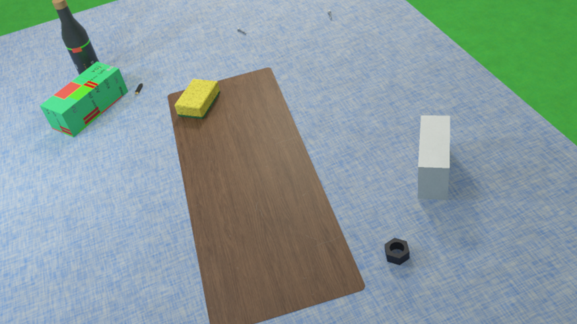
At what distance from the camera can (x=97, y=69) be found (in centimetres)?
145.1

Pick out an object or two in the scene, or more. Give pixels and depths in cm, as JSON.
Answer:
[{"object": "sponge", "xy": [197, 99], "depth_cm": 136.9}, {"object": "box", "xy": [84, 99], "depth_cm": 138.3}, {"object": "bottle", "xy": [74, 37], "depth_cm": 143.8}, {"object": "nut", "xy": [397, 257], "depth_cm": 99.9}]

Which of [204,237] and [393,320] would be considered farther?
[204,237]

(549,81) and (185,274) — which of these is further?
(549,81)

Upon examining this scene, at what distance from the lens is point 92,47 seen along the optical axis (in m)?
1.489

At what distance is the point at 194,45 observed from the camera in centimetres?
160.6

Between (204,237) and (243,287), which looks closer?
(243,287)

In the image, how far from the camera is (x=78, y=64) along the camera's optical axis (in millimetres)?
1490

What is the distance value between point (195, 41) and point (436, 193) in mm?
836

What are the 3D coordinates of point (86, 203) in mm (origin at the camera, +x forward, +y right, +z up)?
(1225, -415, -86)

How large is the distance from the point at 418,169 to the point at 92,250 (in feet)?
2.058

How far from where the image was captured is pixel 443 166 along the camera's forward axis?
1.045 m

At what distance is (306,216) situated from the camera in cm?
111.7

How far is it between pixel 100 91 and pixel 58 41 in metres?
0.419

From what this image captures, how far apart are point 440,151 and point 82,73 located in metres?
0.881

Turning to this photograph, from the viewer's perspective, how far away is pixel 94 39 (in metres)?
1.702

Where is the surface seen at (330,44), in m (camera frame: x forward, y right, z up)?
(1.517, 0.107, 0.299)

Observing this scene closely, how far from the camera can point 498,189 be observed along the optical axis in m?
1.099
